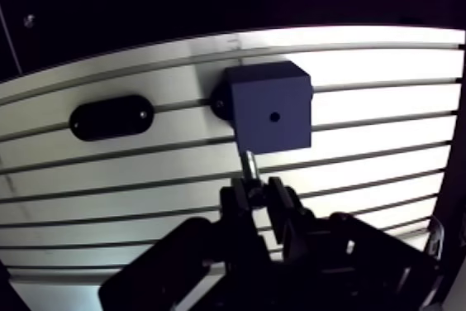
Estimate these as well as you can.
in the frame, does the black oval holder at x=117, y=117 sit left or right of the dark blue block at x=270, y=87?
left
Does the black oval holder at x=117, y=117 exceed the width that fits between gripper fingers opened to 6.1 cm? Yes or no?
no
